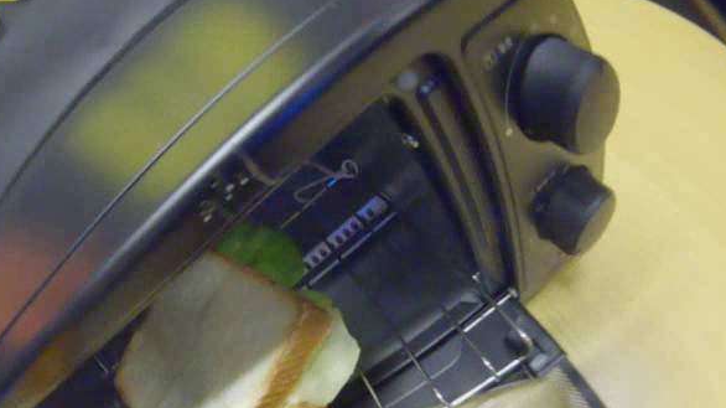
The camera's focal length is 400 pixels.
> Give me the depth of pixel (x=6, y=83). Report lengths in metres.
0.343
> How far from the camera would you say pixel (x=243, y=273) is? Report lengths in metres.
0.161
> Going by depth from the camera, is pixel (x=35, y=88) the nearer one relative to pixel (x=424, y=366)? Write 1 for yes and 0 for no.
0
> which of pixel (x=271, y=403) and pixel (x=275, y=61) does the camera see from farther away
pixel (x=271, y=403)
